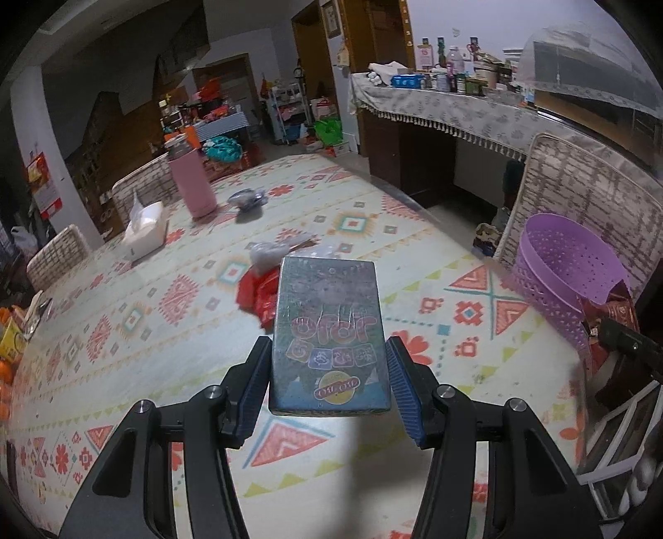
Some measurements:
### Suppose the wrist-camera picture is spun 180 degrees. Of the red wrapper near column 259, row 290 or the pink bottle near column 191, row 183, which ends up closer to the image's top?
The red wrapper.

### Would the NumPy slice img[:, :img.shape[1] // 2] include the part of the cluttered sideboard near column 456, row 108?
No.

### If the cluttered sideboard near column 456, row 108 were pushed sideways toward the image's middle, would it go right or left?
Left.

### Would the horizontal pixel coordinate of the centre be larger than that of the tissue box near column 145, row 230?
Yes.

